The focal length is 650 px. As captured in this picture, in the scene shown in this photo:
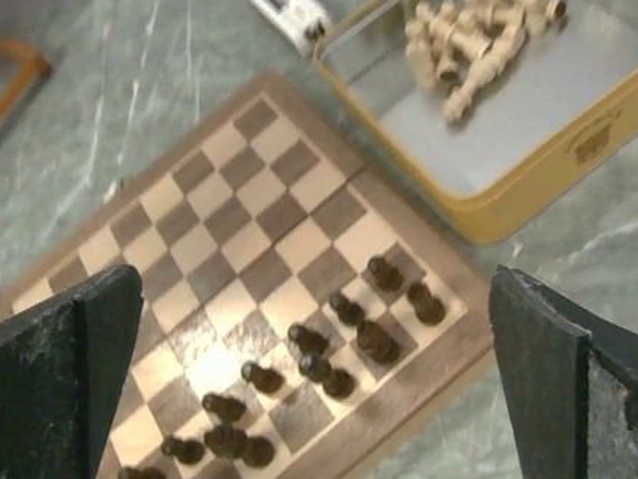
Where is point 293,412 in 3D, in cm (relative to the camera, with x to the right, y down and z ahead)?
(-1.4, 9.7, 37.4)

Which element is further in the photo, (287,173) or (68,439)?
(287,173)

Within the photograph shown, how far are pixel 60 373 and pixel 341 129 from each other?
1.282 feet

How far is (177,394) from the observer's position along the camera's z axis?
1.347 feet

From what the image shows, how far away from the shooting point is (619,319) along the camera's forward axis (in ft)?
1.147

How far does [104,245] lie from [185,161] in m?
0.087

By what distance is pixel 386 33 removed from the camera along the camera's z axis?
0.482m

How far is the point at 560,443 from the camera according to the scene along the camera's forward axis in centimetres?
10.3

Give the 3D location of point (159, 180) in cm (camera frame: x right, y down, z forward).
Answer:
(-12.2, -4.5, 50.2)

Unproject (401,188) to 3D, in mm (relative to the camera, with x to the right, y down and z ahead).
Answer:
(56, -35, 443)

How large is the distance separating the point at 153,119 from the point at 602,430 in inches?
21.30

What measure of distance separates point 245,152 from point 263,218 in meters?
0.063

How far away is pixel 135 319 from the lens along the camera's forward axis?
156 millimetres

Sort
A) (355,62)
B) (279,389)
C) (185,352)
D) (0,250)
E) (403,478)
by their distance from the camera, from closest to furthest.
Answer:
(403,478)
(279,389)
(185,352)
(355,62)
(0,250)

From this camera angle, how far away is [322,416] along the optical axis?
1.202ft

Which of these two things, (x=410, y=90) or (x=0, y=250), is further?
(x=0, y=250)

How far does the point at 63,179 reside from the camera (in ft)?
1.936

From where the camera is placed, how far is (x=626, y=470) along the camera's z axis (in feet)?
0.266

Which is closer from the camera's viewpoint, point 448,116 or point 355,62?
point 448,116

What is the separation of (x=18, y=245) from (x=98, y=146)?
0.360ft

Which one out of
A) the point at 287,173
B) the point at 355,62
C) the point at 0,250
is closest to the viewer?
the point at 287,173

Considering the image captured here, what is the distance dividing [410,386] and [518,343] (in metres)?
0.237

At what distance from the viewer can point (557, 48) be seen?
44.0cm
